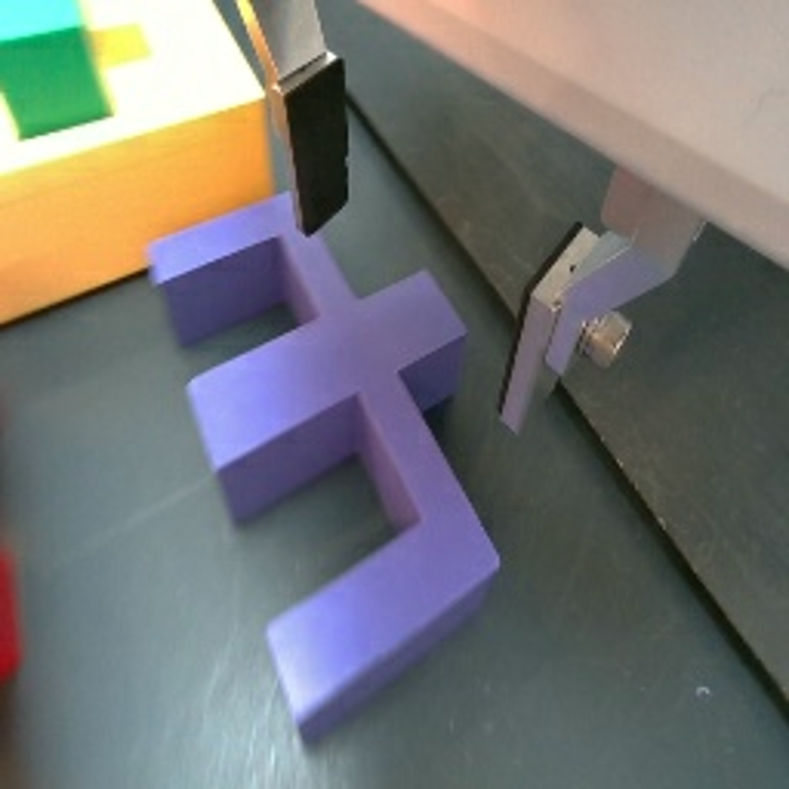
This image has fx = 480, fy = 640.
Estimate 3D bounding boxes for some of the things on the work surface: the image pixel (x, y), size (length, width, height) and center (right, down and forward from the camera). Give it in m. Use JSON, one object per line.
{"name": "purple plastic block", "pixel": [359, 377], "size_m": [0.154, 0.098, 0.030], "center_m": [-0.022, 0.001, 0.187]}

